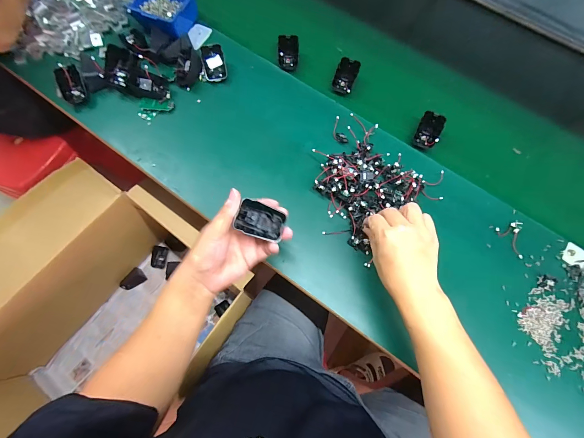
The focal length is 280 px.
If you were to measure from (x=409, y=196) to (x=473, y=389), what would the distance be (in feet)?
0.945

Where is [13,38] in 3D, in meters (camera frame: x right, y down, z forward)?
(-0.545, -0.354, 0.544)

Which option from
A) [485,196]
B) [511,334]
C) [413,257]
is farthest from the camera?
[485,196]

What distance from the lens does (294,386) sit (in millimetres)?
417

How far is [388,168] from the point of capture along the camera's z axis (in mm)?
510

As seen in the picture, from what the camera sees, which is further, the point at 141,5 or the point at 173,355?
the point at 141,5

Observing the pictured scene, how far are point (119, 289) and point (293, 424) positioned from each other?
2.338 ft

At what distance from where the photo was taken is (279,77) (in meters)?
0.560

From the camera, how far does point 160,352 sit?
35.2 cm

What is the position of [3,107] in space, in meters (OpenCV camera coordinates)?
(-0.699, -0.271, 0.673)

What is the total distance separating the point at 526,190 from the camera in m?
0.564

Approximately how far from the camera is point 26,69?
0.555 metres

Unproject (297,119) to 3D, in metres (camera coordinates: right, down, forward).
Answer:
(0.010, -0.192, 0.539)

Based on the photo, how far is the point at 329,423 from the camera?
368mm

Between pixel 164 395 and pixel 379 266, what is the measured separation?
12.71 inches

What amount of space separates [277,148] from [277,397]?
402mm

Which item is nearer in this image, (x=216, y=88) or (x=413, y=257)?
(x=413, y=257)

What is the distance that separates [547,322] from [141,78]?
0.822 metres

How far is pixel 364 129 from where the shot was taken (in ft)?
1.793

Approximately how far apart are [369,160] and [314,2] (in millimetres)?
464

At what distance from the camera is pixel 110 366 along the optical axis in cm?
33.4

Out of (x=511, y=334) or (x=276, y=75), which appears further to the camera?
(x=276, y=75)

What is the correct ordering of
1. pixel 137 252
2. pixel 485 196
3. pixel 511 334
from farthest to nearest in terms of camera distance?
pixel 137 252
pixel 485 196
pixel 511 334
